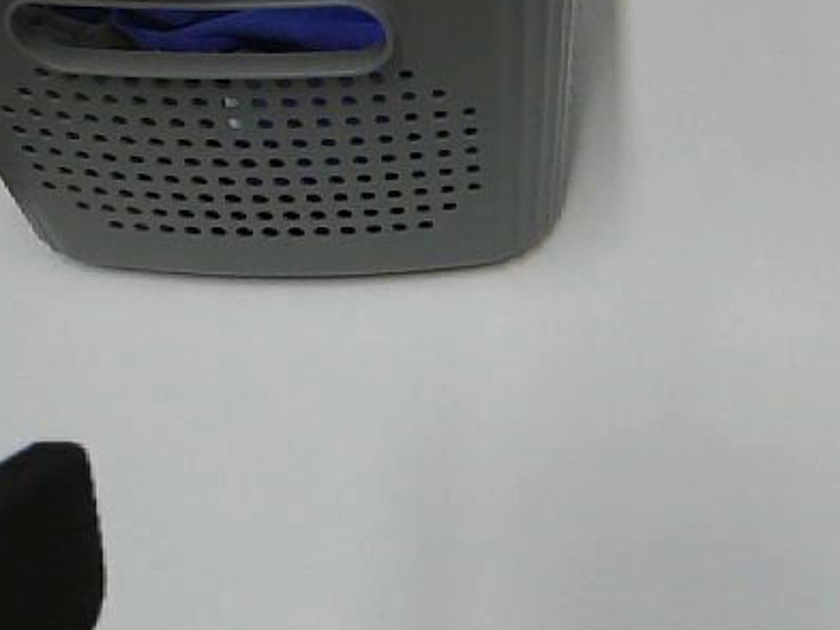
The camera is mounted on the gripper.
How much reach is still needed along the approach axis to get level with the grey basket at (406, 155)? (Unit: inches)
10.8
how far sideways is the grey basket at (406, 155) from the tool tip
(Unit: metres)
left by 0.039
